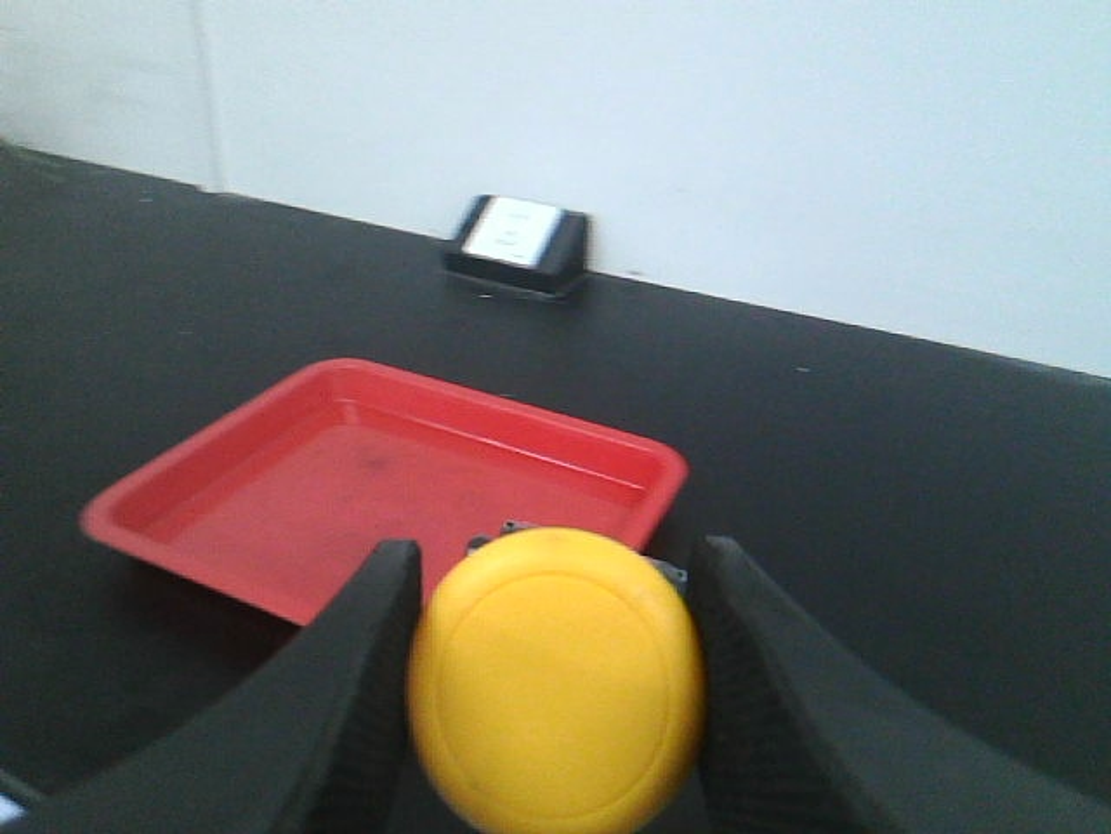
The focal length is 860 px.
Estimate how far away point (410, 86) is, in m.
1.032
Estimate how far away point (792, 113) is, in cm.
85.2
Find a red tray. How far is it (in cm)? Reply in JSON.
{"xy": [356, 452], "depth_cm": 67.1}
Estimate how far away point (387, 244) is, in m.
1.083
